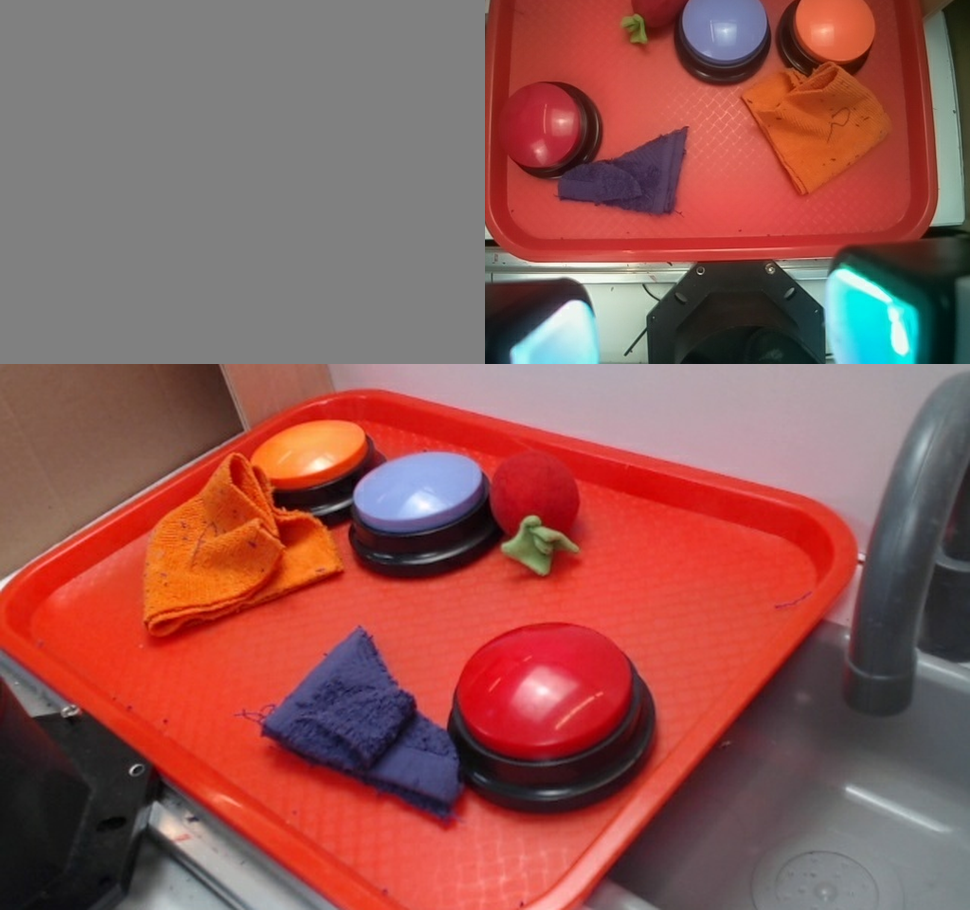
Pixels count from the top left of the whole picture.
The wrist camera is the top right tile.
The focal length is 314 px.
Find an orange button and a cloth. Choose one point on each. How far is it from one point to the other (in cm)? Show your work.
Orange button: at (834, 24), depth ≈ 25.3 cm
Cloth: at (818, 124), depth ≈ 26.3 cm
Offset in the image plane ≈ 8.4 cm
Depth offset = 26.3 - 25.3 = 1.0 cm
Total distance = sqrt(offset in the image plane^2 + depth offset^2) = sqrt(8.4^2 + 1.0^2) = 8.5 cm
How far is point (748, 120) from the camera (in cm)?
28.7
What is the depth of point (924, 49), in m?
0.28
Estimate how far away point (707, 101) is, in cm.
28.7
